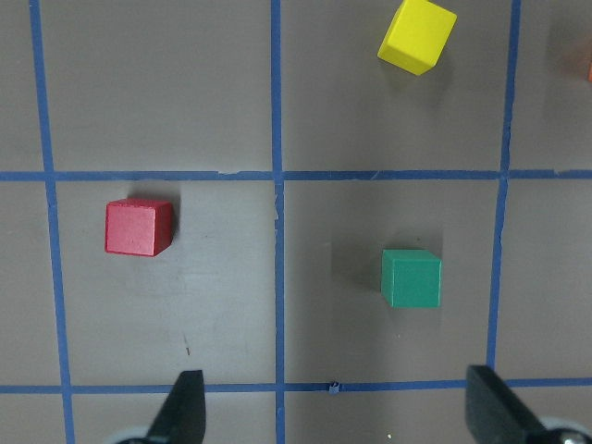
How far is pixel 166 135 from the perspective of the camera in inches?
17.58

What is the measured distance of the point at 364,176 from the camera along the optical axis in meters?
0.457

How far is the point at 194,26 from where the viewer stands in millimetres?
432

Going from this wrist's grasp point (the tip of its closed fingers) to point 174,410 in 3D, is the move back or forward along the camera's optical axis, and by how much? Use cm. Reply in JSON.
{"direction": "back", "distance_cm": 4.1}

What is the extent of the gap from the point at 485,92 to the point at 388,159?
121mm

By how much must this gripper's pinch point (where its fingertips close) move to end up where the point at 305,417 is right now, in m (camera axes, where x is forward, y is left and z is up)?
(0.333, 0.004, -0.166)

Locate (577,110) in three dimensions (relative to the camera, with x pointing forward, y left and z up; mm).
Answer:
(452, -295, 120)

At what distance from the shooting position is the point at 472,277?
0.475 meters

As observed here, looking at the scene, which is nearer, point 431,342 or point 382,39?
point 382,39

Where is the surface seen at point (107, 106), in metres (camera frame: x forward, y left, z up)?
(0.441, 0.196, 0.120)

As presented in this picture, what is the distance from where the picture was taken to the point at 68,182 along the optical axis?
45.1 cm

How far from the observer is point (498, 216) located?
18.35 inches

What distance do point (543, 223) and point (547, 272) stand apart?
0.056 m

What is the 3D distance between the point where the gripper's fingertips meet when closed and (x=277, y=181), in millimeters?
314

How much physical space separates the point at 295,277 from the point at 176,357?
0.532 ft

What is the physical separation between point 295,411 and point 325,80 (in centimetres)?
36.7

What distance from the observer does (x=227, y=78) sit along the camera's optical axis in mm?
440

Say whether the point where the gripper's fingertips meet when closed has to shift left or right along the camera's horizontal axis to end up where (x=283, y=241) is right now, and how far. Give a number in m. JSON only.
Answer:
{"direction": "left", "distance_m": 0.029}

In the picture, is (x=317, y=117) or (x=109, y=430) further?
(x=109, y=430)

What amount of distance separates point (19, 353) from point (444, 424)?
0.489 meters

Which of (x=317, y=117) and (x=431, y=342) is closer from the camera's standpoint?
(x=317, y=117)

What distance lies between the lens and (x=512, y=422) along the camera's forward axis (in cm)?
11.2

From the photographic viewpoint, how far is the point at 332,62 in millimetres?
440

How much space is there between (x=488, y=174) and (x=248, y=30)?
29.3 centimetres

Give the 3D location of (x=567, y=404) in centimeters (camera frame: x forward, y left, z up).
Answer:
(50.0, -31.5, -21.2)
